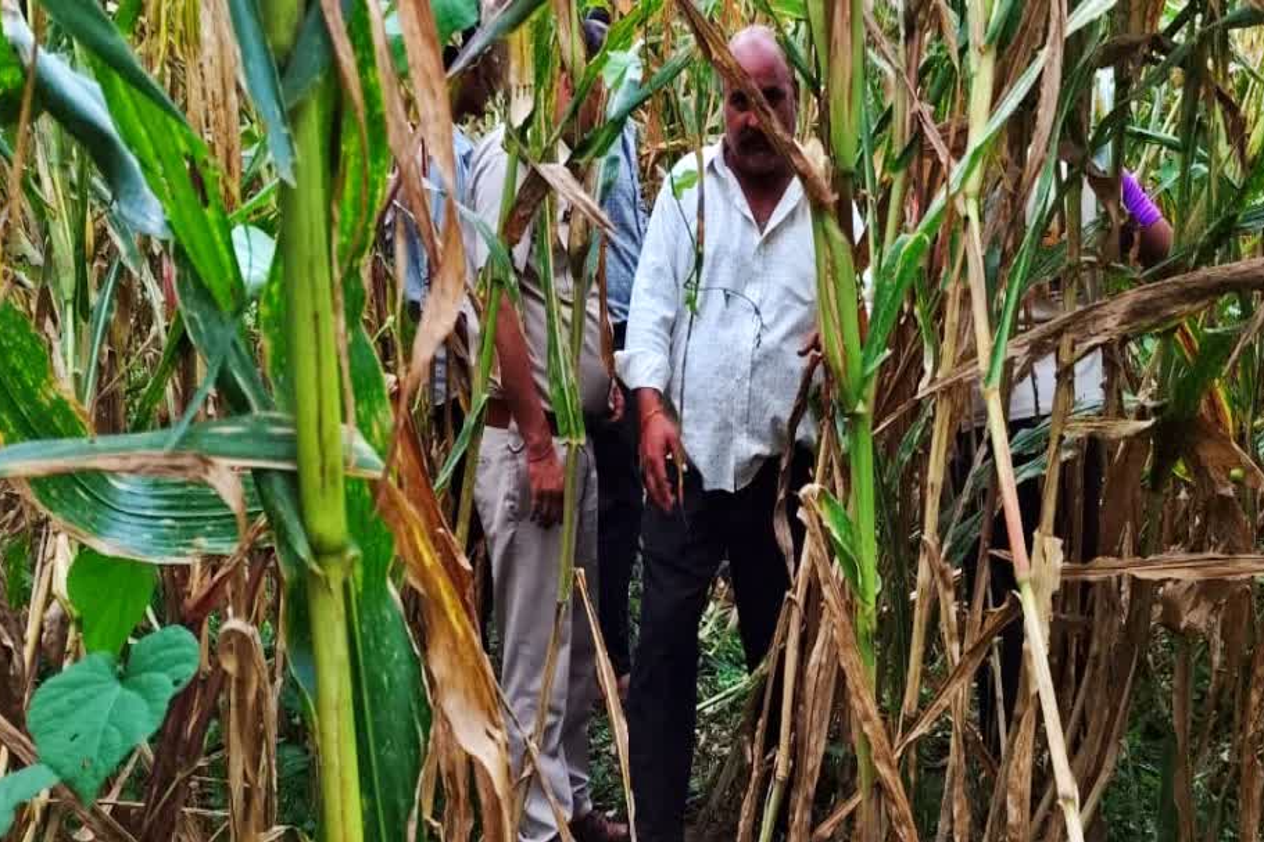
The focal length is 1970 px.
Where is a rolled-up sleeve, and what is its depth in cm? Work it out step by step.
Location: (655, 297)
Endpoints: (640, 387), (668, 185)
Apparent size = sqrt((668 - 640)**2 + (387 - 185)**2) = 204 px
Actual size ~ 42.2 cm
Distance from the camera = focal length * actual size / apparent size = 1970 * 42.2 / 204 = 407.5 cm
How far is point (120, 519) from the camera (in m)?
1.901
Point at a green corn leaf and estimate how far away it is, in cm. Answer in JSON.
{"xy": [373, 556], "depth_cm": 190.9}
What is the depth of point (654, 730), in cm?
409.0
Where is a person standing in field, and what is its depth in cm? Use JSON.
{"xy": [536, 541], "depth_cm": 399.5}
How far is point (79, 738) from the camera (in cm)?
195.8
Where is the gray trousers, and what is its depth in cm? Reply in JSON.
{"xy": [533, 640], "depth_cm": 404.1}
